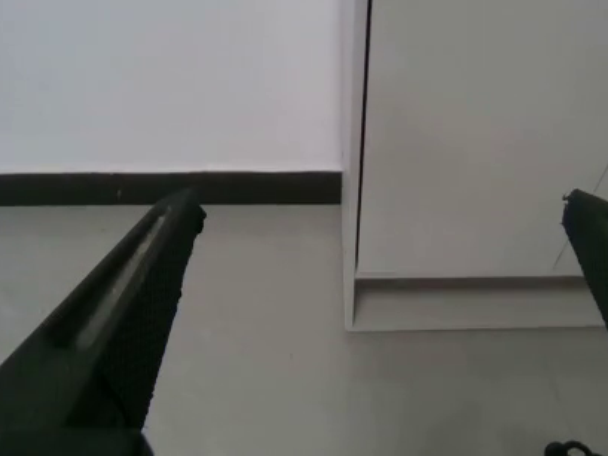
what's the gap in depth from the surface at (488, 82) to the surface at (42, 31)
Use m. Leave out the unit. 0.248
Quick check: how far is the surface at (501, 63) from the surface at (488, 82) (m)? Leave out the unit. 0.017
how far away is the surface at (241, 27) from the camera in this shot
Use m. Leave out the unit. 0.604
How much distance separates the camera from the surface at (457, 222) (m)? Leave out the unit. 0.484
Distance of the surface at (501, 63) from the lens (m)? Leave out the unit. 0.358
